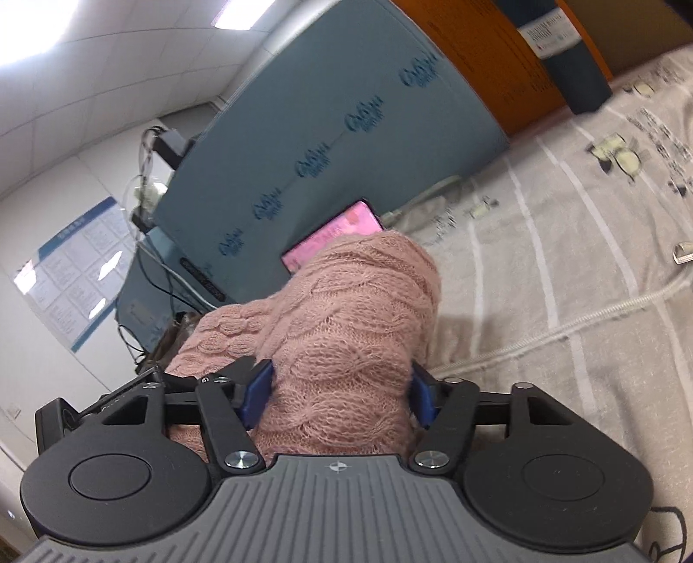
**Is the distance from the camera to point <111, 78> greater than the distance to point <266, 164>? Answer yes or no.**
Yes.

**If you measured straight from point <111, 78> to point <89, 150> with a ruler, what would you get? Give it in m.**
0.818

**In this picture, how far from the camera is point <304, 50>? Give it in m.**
0.314

